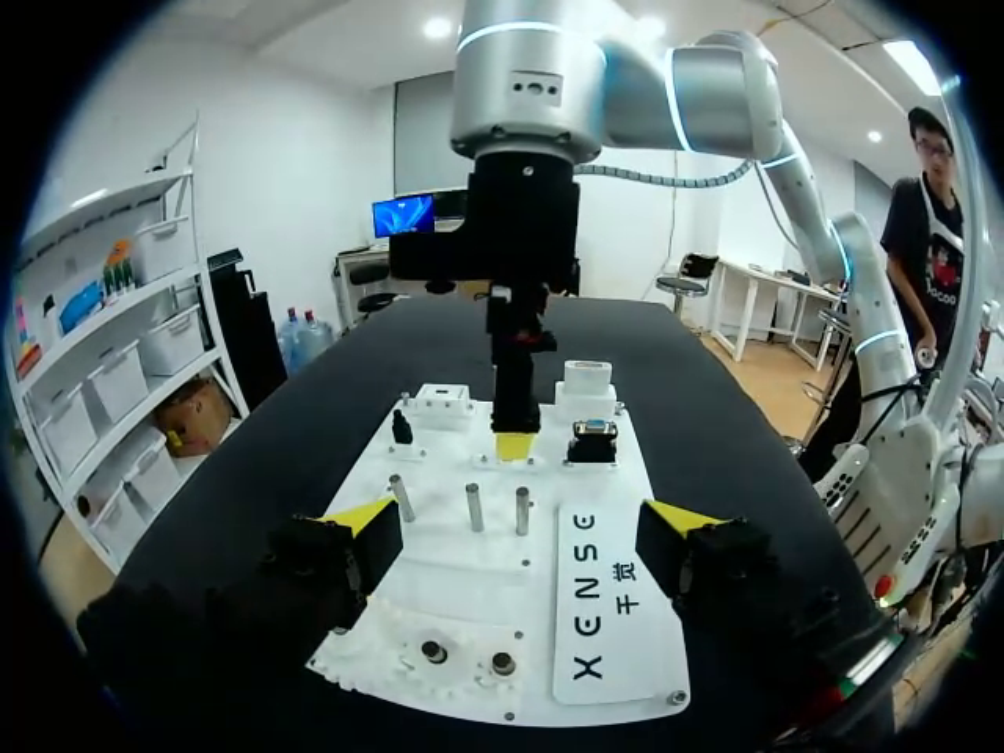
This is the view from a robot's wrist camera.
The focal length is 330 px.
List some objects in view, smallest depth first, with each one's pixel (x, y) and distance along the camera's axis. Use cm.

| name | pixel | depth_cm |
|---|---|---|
| white assembly board | [516, 592] | 16.9 |
| silver metal peg | [472, 494] | 19.0 |
| silver metal peg | [523, 496] | 19.2 |
| silver metal peg | [396, 483] | 19.6 |
| white socket block | [581, 377] | 31.0 |
| white socket block | [571, 407] | 32.0 |
| black stool | [695, 270] | 190.9 |
| black stool | [374, 278] | 210.4 |
| computer monitor | [408, 214] | 273.0 |

